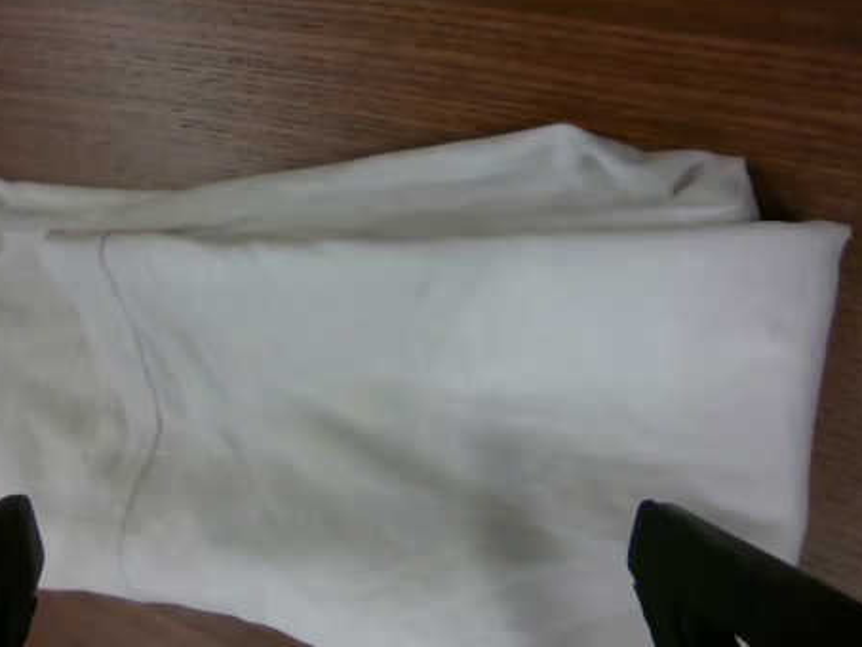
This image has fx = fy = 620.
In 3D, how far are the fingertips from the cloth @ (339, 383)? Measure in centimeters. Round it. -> 10
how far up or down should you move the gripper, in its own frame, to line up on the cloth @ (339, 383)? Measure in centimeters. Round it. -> down: 3
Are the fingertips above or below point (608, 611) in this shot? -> above
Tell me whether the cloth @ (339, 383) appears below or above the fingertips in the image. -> above
